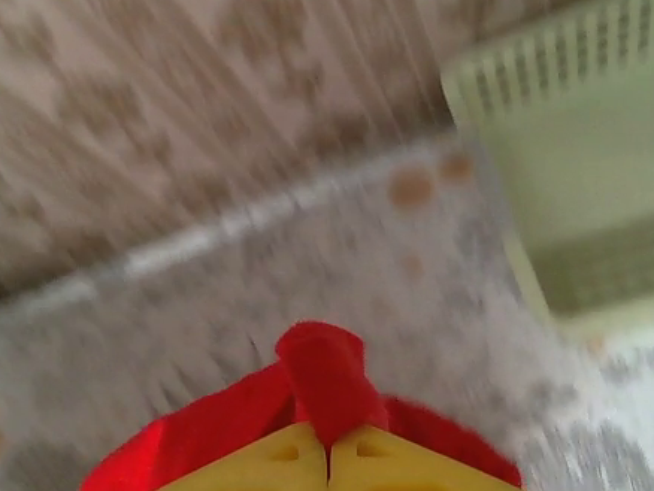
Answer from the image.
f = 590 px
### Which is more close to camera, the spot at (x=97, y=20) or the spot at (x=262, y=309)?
spot at (x=97, y=20)

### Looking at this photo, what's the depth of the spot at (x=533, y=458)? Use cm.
37.6

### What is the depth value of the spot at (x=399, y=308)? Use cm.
45.1

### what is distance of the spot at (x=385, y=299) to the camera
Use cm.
45.8

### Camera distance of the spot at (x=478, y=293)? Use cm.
43.2

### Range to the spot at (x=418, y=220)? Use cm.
47.5

